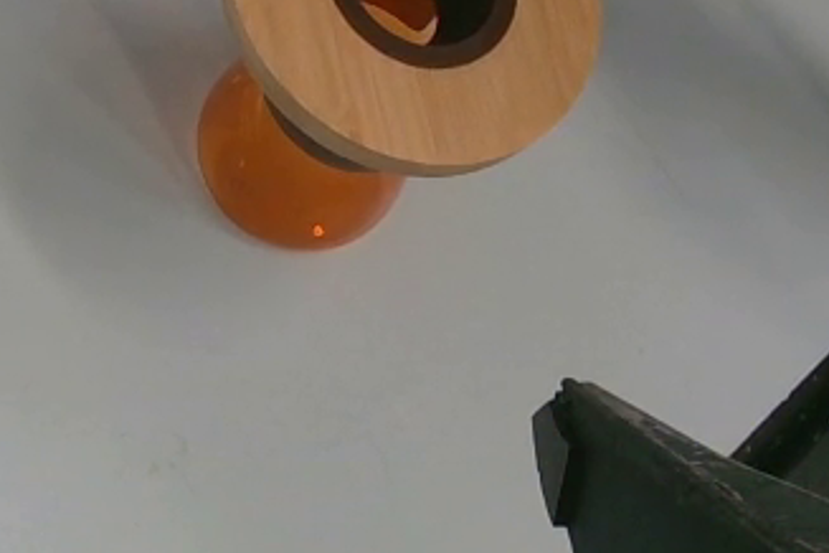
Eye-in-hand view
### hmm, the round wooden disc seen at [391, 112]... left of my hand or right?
right

